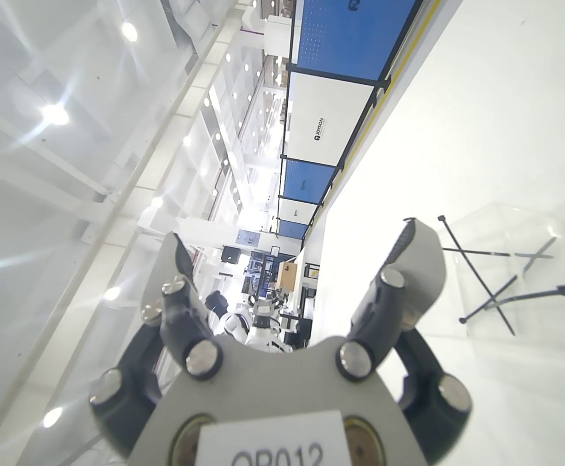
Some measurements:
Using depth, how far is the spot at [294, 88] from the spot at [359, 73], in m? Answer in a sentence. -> The vector from the spot at [294, 88] to the spot at [359, 73] has a length of 0.73 meters.
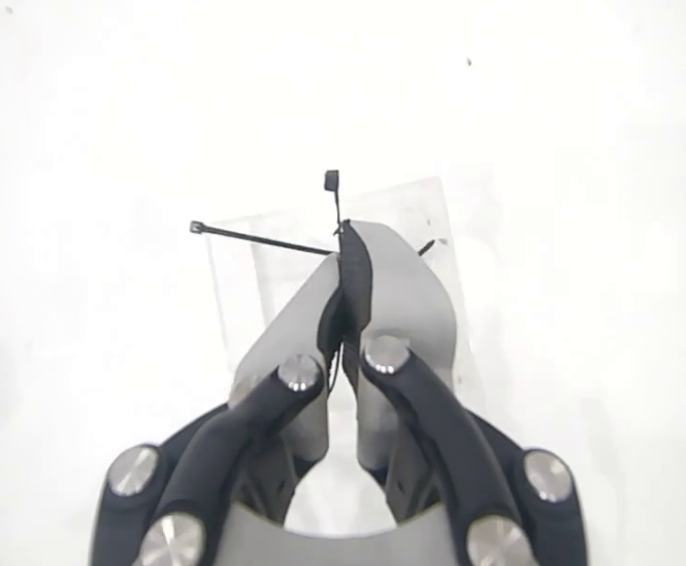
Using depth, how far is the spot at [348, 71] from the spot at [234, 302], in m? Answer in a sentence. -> The vector from the spot at [348, 71] to the spot at [234, 302] has a length of 0.12 meters.
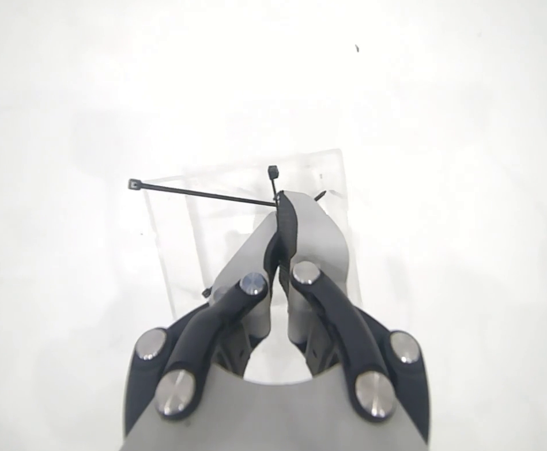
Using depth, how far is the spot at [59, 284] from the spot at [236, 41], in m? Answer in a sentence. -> The vector from the spot at [59, 284] to the spot at [236, 41] has a length of 0.19 meters.
